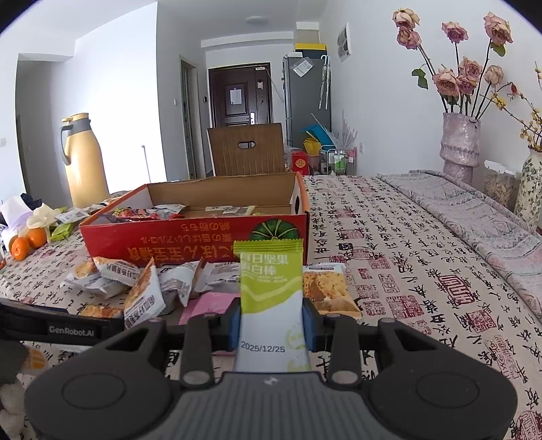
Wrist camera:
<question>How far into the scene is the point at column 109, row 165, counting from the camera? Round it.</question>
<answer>~2.54 metres</answer>
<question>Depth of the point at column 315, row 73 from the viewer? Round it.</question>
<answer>~2.50 metres</answer>
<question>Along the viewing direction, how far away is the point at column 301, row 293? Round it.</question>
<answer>~0.14 metres</answer>
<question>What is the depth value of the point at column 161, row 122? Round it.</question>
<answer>~2.43 metres</answer>
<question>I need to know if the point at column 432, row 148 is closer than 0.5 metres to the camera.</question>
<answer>No</answer>
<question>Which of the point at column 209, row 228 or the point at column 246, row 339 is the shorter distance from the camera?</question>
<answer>The point at column 246, row 339</answer>
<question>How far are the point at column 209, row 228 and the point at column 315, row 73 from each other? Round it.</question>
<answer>~3.08 metres</answer>
